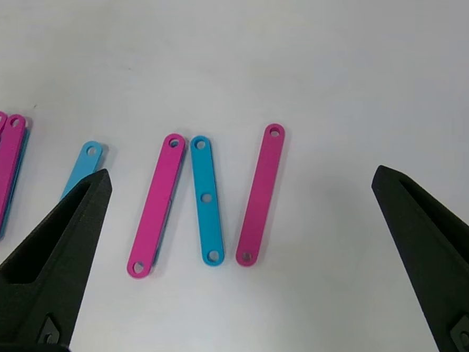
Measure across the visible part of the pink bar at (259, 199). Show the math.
True size ≈ 12.7 cm
Opposite edges: (244, 265), (277, 124)
Size in the image = √((277 - 244)² + (265 - 124)²) = 145 px
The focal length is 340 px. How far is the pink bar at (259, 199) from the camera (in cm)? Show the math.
Distance = focal length · true size / size in the image = 340 · 12.7 / 145 = 29.8 cm
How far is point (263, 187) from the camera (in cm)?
29.0
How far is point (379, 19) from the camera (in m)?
0.331
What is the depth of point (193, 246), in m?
0.290
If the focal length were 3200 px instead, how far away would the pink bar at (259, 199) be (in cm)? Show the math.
Distance = focal length · true size / size in the image = 3200 · 12.7 / 145 = 280.3 cm
